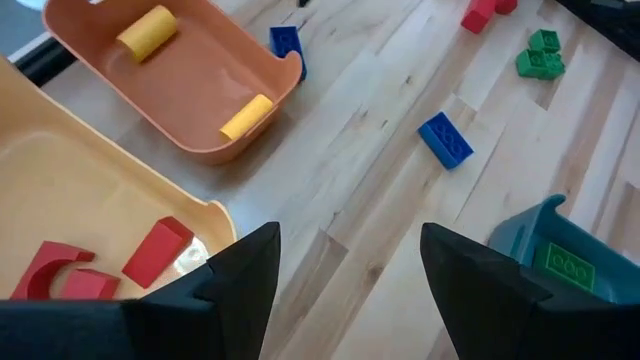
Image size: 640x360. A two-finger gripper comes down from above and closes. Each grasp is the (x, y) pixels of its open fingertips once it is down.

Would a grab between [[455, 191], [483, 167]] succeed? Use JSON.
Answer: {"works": false, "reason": "misses"}

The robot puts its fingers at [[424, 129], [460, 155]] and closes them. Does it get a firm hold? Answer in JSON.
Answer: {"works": false, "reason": "too_narrow"}

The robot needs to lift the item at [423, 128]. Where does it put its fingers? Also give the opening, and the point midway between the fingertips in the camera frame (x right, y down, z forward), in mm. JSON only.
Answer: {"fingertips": [[426, 166], [461, 127]], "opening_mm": 81, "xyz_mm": [153, -47, 406]}

